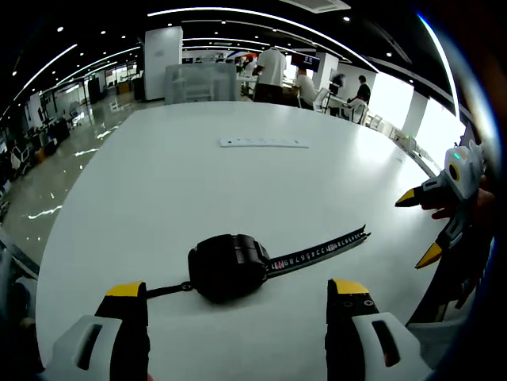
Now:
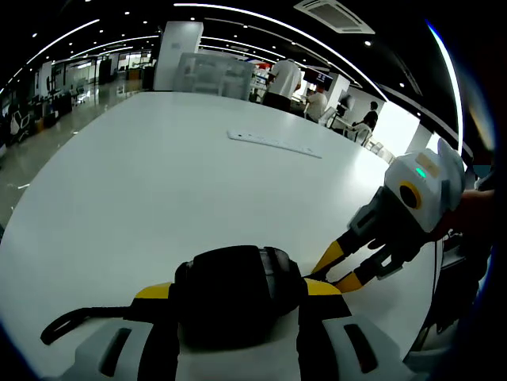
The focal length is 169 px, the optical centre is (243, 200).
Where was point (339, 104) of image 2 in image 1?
[331, 83]
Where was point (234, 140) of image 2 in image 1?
[226, 148]
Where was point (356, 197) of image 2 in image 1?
[344, 179]
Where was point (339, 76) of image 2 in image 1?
[326, 55]
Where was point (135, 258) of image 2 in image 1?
[161, 257]
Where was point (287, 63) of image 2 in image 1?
[272, 52]
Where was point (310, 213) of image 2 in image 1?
[295, 203]
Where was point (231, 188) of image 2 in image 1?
[227, 192]
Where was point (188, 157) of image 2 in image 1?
[189, 172]
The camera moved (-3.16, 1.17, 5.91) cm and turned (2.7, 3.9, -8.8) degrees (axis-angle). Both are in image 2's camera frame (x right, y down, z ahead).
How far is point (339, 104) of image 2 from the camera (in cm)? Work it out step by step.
Match in image 1: (331, 83)
Lens distortion: too large to triangulate
Estimated depth ≈ 345.3 cm
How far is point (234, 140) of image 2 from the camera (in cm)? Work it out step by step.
Match in image 1: (226, 148)
Lens distortion: small
Without the rotation = (226, 148) rotated by (-2.7, -3.9, 8.8) degrees = (222, 153)
Shift in y = 153 − 140 = 13 px
Pixels from centre = 153 − 200 = -47 px
Depth = (focal length × move down − pixels from centre × move ahead) ÷ shift = (169 × 1.17 − (-47) × 5.91) ÷ 13 = (197.73 − (-277.77)) ÷ 13 = 475.5 ÷ 13 = 36.6 cm
